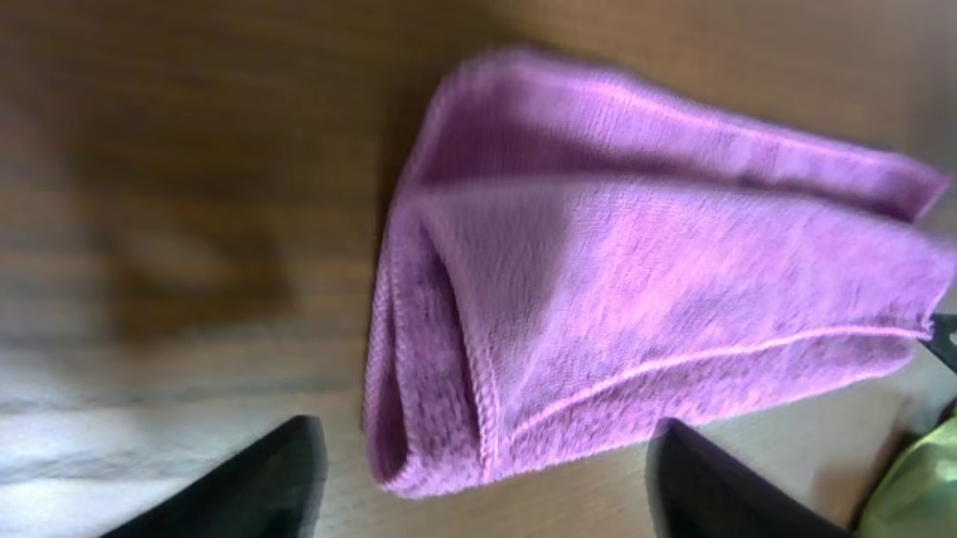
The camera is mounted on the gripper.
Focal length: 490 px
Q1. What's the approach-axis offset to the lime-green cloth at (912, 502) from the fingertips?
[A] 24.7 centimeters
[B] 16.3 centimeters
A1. [B] 16.3 centimeters

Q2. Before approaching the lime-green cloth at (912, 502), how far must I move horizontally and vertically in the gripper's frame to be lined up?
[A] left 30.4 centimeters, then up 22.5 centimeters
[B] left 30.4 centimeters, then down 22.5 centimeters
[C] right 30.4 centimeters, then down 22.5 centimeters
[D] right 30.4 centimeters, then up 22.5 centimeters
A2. [C] right 30.4 centimeters, then down 22.5 centimeters

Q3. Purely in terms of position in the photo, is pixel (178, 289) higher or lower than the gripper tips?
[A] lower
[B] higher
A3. [B] higher

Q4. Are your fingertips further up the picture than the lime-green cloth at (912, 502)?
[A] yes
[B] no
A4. [A] yes

